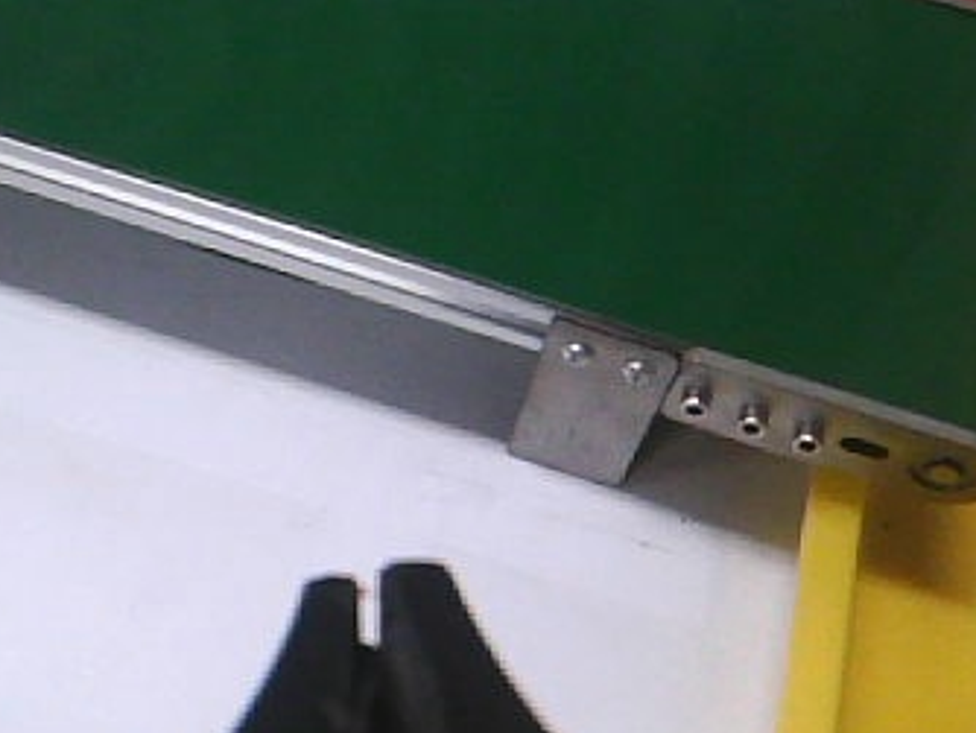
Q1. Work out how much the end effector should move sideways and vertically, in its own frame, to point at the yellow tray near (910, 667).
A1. 14.0cm right; 15.7cm down

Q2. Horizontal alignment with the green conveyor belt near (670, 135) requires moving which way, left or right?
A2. right

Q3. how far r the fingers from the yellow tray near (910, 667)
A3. approximately 30.9cm

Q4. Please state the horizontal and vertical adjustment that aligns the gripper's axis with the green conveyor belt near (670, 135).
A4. 7.8cm right; 2.7cm down

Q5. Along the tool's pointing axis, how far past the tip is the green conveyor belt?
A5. approximately 28.5cm

